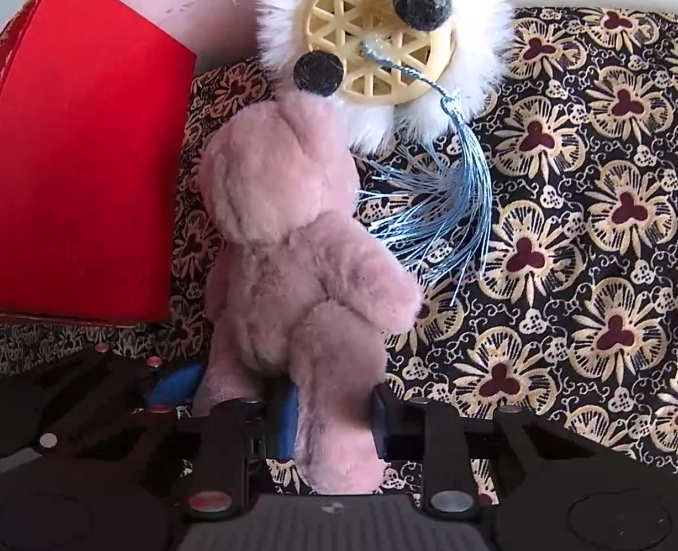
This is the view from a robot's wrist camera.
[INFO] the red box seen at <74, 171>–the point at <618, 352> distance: 24.4 cm
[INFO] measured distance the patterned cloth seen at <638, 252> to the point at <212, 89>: 24.4 cm
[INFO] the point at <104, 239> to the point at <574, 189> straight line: 21.1 cm
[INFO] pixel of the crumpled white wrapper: crumpled white wrapper not found
